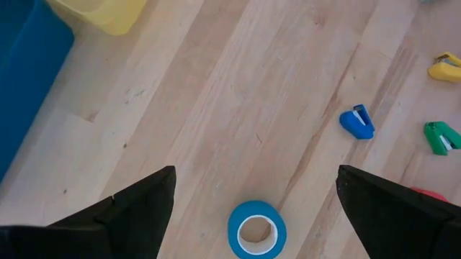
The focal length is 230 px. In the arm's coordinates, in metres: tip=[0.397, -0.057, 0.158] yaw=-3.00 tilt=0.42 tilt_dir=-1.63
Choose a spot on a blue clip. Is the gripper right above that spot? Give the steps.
Blue clip: at (357, 121)
Where the gripper would land: (229, 157)
Gap right in the picture ~ 0.142 m
Gap up in the picture ~ 0.039 m
Picture right, in the arm's axes = (cos(yaw), sin(yaw)) = (cos(-3.00), sin(-3.00)) = (-0.990, -0.141)
Picture up, in the arm's axes = (-sin(yaw), cos(yaw)) = (0.141, -0.990)
Move = gap right * picture right + gap up * picture up = 0.142 * (-0.990, -0.141) + 0.039 * (0.141, -0.990) = (-0.135, -0.059) m
Goal = tip + move = (0.397, -0.057) + (-0.135, -0.059) = (0.262, -0.116) m
Length of the move = sqrt((-0.135)**2 + (-0.059)**2) = 0.147 m
Lined up (within 0.02 m)? 0.147 >= 0.02, so no
